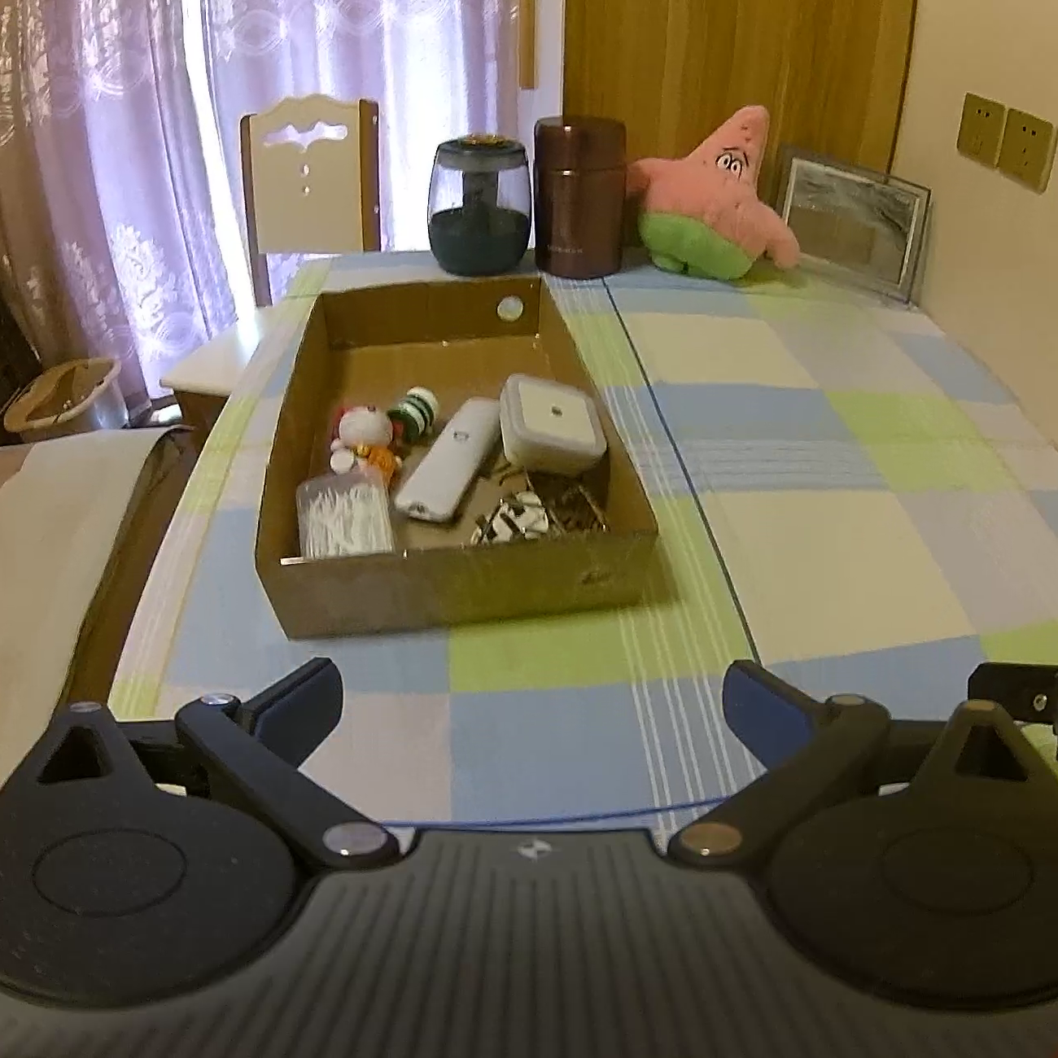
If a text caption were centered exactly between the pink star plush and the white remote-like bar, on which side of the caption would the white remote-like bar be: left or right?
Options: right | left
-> left
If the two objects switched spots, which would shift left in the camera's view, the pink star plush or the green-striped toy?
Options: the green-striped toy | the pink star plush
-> the pink star plush
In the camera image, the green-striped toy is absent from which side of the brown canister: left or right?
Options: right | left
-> right
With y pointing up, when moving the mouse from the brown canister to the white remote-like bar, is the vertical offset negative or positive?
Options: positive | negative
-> negative
